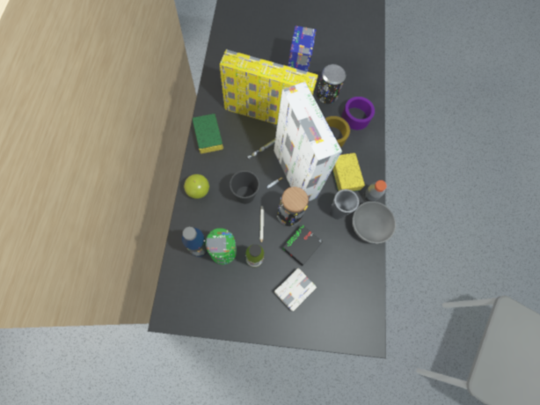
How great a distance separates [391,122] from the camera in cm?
224.3

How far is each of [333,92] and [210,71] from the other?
0.426 metres

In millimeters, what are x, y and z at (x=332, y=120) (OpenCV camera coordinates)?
(198, -262, 1088)

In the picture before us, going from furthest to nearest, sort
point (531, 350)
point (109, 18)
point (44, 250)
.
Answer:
point (531, 350)
point (109, 18)
point (44, 250)

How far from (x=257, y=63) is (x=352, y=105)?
37.3 cm

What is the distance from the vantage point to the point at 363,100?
1113 millimetres

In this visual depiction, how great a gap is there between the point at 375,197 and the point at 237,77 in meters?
0.521

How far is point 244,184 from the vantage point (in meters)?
1.024

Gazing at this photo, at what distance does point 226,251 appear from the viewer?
833 millimetres

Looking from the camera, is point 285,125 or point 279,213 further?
point 279,213

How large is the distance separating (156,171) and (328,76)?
83.3cm

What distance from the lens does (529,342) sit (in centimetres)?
139.1

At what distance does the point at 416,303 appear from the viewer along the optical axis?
1869 mm

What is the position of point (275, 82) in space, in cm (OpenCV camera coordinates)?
(1.6, -32.6, 92.8)

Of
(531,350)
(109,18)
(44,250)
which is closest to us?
(44,250)

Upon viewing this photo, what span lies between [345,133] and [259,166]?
0.962 feet

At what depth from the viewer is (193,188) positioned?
96.3 cm

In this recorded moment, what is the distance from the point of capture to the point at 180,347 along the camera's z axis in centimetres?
173.0

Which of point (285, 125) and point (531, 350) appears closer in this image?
point (285, 125)

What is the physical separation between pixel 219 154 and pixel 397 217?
1.350 meters

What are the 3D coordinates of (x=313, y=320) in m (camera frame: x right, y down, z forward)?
(0.119, 0.319, 0.924)

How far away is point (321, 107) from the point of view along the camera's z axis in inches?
45.20
